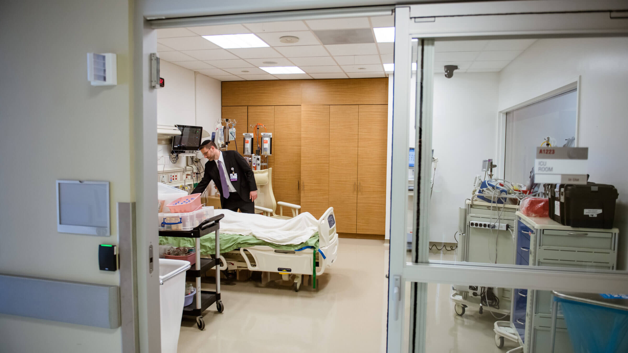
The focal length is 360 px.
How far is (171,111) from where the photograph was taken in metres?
5.16

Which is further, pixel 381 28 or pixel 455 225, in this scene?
pixel 381 28

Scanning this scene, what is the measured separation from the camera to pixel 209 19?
1.64m

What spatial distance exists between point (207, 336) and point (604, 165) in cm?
287

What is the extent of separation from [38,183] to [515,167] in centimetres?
220

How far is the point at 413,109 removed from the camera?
1453 mm

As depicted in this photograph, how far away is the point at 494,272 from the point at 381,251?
162 inches

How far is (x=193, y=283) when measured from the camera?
368 centimetres

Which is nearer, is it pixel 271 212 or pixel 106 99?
pixel 106 99

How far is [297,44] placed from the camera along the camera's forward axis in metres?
4.12

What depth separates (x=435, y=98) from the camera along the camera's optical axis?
1.46 m

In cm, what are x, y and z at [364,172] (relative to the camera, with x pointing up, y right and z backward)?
(7, 86, -612)

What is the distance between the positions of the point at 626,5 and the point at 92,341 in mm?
2637

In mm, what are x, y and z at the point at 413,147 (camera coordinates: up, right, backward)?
(117, 399, -1463)

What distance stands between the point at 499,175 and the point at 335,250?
2669 mm

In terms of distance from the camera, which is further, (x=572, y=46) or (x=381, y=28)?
(x=381, y=28)

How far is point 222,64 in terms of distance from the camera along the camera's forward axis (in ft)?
17.1

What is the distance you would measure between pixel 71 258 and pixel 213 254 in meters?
1.88

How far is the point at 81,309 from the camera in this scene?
171 cm

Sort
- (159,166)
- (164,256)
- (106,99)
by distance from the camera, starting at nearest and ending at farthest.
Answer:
1. (106,99)
2. (164,256)
3. (159,166)

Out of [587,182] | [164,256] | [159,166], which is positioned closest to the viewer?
[587,182]

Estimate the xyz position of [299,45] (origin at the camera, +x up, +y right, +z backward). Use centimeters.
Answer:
(151, -16, -420)

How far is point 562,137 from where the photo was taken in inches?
57.6
